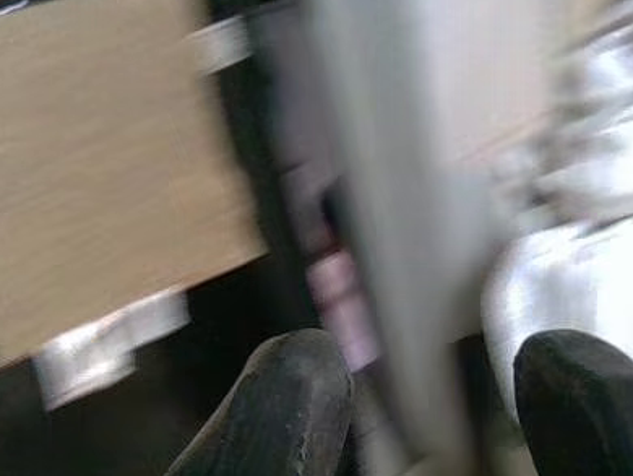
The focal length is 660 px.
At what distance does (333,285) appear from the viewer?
2.787 ft

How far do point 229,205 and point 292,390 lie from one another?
68.2cm

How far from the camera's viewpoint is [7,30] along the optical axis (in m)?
0.576

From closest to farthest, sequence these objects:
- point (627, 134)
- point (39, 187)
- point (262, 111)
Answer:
point (627, 134)
point (39, 187)
point (262, 111)

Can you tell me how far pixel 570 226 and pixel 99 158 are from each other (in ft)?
1.373

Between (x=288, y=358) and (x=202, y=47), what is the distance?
0.662 metres

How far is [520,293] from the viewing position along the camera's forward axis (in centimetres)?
43.6

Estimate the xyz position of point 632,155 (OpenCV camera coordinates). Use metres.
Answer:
(0.193, -0.051, 0.393)

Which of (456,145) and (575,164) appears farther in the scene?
(456,145)

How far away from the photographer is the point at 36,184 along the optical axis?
0.600 meters

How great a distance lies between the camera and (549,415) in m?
0.084

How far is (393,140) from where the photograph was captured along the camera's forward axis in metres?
0.841

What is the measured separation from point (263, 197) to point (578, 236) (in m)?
0.433

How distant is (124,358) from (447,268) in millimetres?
423

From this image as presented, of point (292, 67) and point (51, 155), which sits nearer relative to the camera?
point (51, 155)

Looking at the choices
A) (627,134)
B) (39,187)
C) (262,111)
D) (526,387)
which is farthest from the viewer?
(262,111)

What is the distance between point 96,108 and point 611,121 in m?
0.437

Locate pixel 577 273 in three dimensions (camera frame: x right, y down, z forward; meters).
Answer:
(0.164, 0.022, 0.403)

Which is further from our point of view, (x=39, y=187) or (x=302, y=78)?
(x=302, y=78)

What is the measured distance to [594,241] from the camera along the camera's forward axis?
15.84 inches

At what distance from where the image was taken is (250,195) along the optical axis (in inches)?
30.16

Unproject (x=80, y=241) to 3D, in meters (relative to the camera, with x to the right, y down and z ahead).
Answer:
(-0.215, 0.004, 0.631)

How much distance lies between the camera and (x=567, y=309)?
0.404 metres
